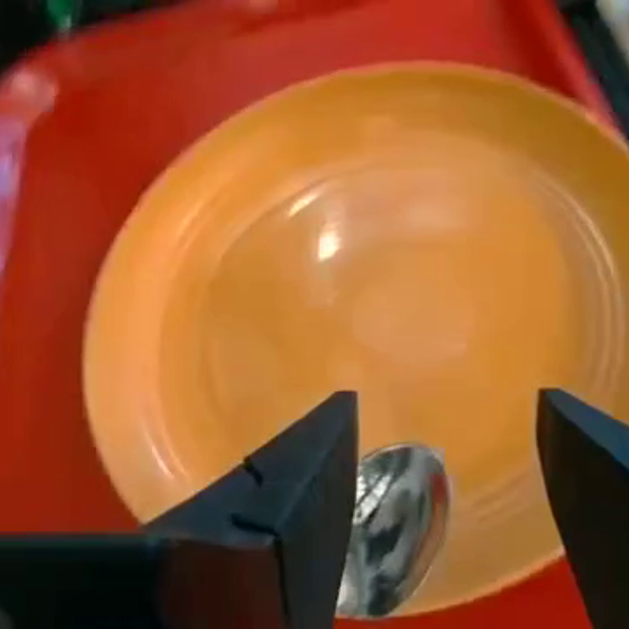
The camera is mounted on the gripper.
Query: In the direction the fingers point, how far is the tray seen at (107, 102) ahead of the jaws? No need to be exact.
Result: 29 centimetres
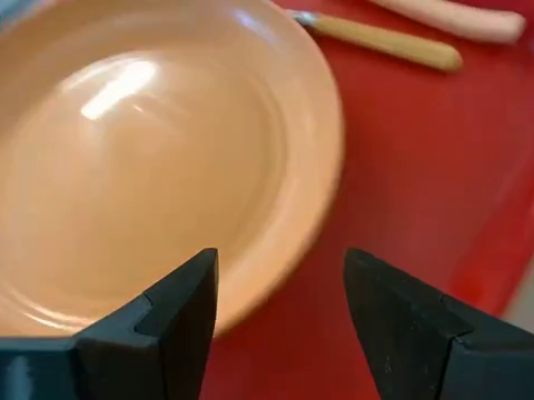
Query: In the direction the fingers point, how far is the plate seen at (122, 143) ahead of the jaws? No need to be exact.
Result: 14 centimetres
